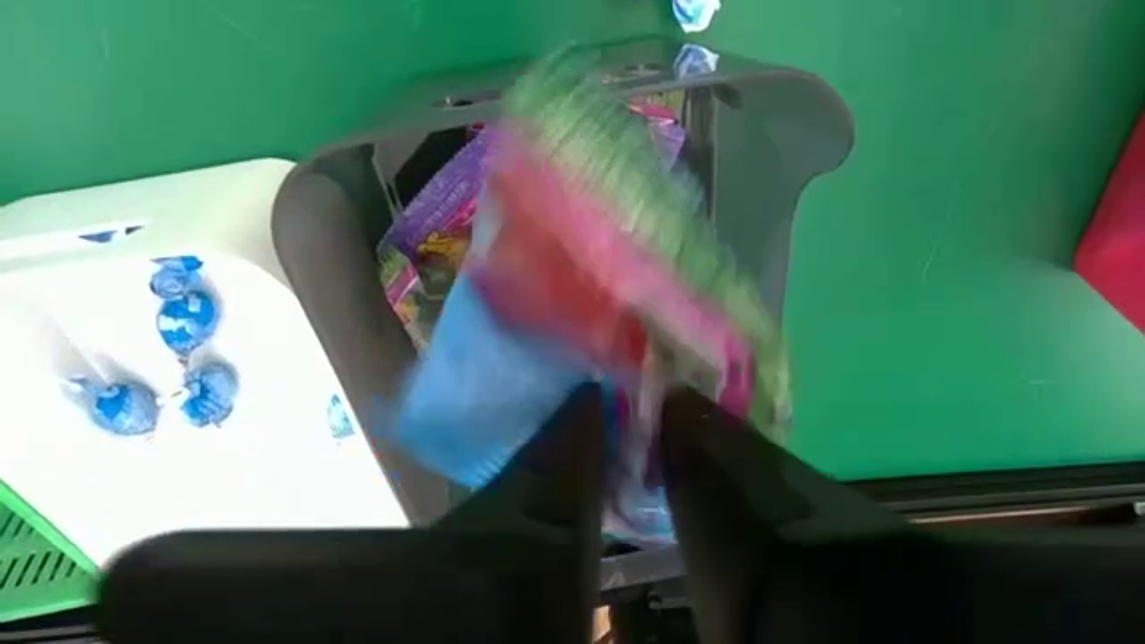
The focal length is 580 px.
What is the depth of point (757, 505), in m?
0.063
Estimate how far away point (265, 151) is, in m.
0.198
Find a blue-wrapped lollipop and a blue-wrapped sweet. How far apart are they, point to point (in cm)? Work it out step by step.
Blue-wrapped lollipop: at (212, 378), depth ≈ 23.9 cm
Blue-wrapped sweet: at (188, 313), depth ≈ 21.0 cm
Gap in the image plane ≈ 2.8 cm
Depth gap = 23.9 − 21.0 = 2.9 cm
Straight-line distance = √(gap in the image plane² + depth gap²) = √(2.8² + 2.9²) = 4.0 cm
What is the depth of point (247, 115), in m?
0.190
